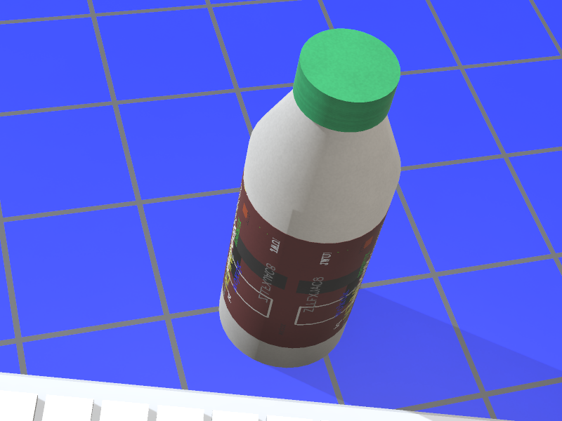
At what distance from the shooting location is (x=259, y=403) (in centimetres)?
38.6

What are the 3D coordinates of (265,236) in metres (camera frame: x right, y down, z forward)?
(-0.005, 0.008, 0.356)

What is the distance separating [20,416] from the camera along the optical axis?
36.7 cm

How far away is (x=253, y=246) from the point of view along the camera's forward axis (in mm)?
365

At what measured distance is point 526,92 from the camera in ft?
1.712

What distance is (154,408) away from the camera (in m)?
0.379

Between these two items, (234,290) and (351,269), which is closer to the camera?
(351,269)

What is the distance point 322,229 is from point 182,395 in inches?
3.41

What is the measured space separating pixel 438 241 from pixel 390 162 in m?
0.126

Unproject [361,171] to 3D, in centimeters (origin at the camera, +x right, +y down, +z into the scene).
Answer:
(2.4, -1.2, 33.2)

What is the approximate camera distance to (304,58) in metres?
0.318

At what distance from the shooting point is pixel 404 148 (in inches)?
19.25

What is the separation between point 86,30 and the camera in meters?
0.505

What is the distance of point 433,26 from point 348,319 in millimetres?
181

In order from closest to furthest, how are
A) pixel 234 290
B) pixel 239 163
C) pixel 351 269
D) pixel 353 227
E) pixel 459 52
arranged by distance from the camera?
pixel 353 227
pixel 351 269
pixel 234 290
pixel 239 163
pixel 459 52

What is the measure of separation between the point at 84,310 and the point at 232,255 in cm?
6.8

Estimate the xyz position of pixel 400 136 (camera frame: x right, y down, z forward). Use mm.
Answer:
(54, -33, 493)

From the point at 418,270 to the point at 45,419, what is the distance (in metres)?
0.164

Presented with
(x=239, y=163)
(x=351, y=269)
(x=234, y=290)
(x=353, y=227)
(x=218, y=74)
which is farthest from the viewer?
(x=218, y=74)

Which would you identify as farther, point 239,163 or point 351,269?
point 239,163

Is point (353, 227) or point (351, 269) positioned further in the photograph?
point (351, 269)

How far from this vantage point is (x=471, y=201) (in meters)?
0.476

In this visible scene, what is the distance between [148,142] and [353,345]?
0.126 meters
